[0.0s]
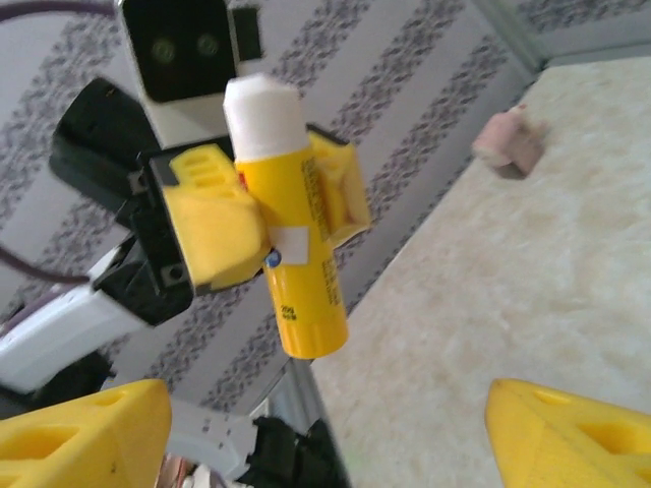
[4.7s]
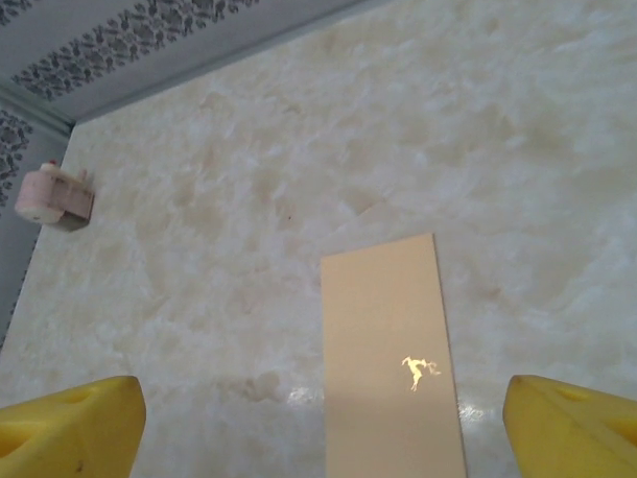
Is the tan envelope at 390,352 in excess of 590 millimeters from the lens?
no
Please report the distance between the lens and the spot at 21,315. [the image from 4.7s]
643 millimeters
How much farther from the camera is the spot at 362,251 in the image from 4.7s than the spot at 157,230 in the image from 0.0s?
194 millimeters
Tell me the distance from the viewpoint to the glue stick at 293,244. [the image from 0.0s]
125 millimeters
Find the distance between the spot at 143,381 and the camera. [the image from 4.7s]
460 millimeters
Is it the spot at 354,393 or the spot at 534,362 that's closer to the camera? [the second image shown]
the spot at 534,362
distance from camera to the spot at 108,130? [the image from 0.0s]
227 millimeters
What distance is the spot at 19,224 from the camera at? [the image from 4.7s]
749 millimeters
